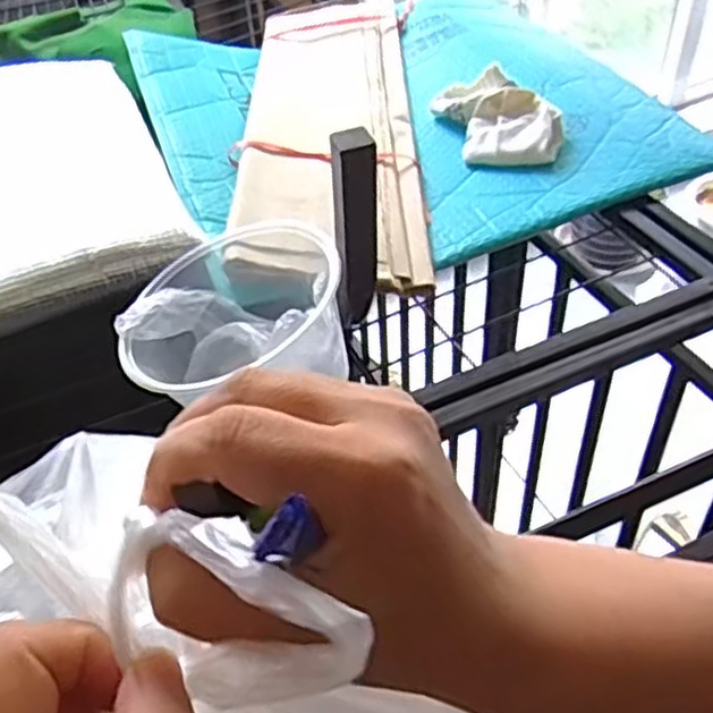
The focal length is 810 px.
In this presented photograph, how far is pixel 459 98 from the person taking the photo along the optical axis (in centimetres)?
74.0

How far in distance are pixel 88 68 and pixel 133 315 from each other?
1.326ft

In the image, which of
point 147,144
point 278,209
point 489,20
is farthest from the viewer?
point 489,20

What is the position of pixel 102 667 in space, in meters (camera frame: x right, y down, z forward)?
(-0.065, 0.079, 0.205)

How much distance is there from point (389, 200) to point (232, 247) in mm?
148

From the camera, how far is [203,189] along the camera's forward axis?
26.06 inches

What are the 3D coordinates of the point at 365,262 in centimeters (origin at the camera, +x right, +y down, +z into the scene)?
(0.5, -5.6, 47.6)

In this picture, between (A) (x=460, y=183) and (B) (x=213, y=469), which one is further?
(A) (x=460, y=183)

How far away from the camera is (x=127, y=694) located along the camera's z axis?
0.201 m

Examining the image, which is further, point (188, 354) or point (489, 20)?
point (489, 20)

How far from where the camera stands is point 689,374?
67.8cm

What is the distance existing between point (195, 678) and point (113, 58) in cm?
74.9

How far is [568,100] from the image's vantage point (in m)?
0.744

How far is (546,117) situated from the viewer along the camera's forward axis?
0.690 metres

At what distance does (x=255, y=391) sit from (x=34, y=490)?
0.166 meters

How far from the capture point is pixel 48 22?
860 millimetres

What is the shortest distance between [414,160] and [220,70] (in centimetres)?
27.4

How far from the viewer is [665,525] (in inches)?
54.85

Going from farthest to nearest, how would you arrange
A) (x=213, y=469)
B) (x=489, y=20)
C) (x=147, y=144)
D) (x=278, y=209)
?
(x=489, y=20)
(x=147, y=144)
(x=278, y=209)
(x=213, y=469)

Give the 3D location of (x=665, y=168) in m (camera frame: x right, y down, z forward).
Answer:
(0.247, -0.152, 0.667)

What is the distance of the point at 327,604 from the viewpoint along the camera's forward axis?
0.584ft

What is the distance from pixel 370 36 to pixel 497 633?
76.6 cm
